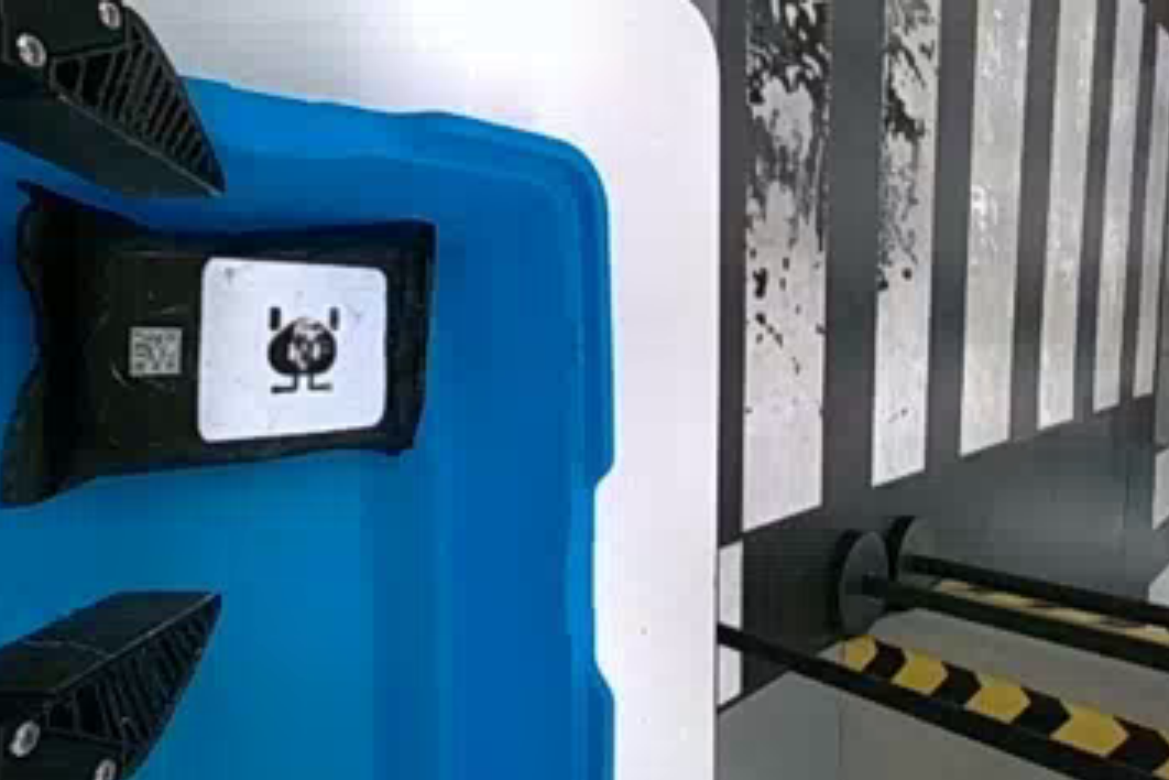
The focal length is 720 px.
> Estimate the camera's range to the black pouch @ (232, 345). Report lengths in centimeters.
22.0 cm
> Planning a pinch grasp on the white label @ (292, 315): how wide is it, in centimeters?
6.2 cm
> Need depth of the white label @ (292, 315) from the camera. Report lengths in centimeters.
23.1 cm
